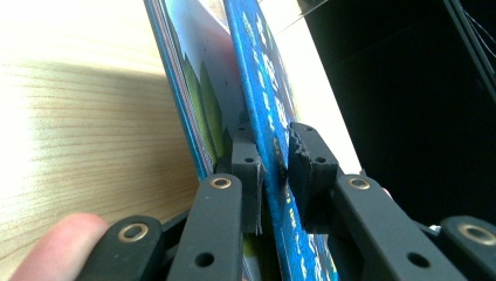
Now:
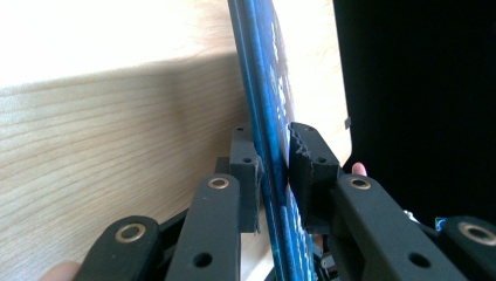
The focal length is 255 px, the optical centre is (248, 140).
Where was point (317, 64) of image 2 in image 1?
[319, 113]
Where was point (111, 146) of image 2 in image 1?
[119, 123]
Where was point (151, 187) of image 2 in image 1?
[156, 175]
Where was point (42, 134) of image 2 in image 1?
[56, 93]
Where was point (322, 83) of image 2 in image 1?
[327, 130]
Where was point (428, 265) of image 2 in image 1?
on the gripper
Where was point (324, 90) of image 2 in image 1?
[331, 137]
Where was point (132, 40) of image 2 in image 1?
[147, 46]
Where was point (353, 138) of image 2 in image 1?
hidden
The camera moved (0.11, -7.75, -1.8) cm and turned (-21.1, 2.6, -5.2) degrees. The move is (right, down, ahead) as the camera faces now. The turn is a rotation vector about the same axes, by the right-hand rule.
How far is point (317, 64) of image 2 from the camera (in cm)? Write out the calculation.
Match in image 1: (319, 113)
Lens distortion: small
Without the rotation = (319, 113) rotated by (21.1, -2.6, 5.2) degrees = (321, 18)
Parallax in y = 18 − 64 = -46 px
Pixels from centre = 18 − 140 = -122 px
Depth = (focal length × move down − pixels from centre × move ahead) ÷ parallax = (255 × (-7.75) − (-122) × (-1.8)) ÷ (-46) = (-1976.25 − 219.6) ÷ (-46) = -2195.85 ÷ (-46) = 47.7 cm
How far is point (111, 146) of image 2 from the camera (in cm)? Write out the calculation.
Match in image 1: (119, 123)
Lens distortion: small
Without the rotation = (119, 123) rotated by (21.1, -2.6, 5.2) degrees = (96, 5)
Parallax in y = 5 − 146 = -141 px
Pixels from centre = 5 − 140 = -135 px
Depth = (focal length × move down − pixels from centre × move ahead) ÷ parallax = (255 × (-7.75) − (-135) × (-1.8)) ÷ (-141) = (-1976.25 − 243) ÷ (-141) = -2219.25 ÷ (-141) = 15.7 cm
